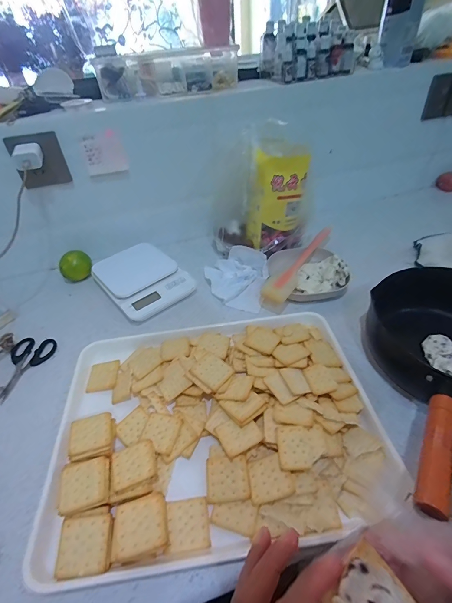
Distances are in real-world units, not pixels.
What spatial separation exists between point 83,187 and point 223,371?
470mm

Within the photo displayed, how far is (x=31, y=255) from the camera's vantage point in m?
0.672

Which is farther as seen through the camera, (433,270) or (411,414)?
(433,270)

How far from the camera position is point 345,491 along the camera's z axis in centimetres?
34.8

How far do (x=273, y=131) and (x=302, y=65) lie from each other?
168mm

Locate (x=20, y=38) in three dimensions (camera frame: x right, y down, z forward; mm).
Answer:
(-380, -485, 550)

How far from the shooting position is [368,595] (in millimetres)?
176

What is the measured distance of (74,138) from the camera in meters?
0.551

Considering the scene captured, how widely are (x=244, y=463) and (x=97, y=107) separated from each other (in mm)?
660

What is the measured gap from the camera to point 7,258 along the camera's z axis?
650mm

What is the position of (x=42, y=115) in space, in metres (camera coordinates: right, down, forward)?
(-0.321, -0.324, 0.526)

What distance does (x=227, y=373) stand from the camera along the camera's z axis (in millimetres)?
441

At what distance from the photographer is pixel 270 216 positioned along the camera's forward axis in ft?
2.008

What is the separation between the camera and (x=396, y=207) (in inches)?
33.64

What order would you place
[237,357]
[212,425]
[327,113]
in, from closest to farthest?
1. [212,425]
2. [237,357]
3. [327,113]

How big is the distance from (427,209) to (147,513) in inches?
35.97

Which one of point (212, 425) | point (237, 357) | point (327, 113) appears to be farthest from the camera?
point (327, 113)

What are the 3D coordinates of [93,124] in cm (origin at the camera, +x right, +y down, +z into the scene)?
(-24.9, -33.3, 56.9)

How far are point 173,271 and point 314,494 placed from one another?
438 millimetres

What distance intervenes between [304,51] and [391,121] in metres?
0.294

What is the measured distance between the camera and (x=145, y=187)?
0.728 metres

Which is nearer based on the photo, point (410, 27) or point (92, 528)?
point (92, 528)

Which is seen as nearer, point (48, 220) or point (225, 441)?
point (225, 441)
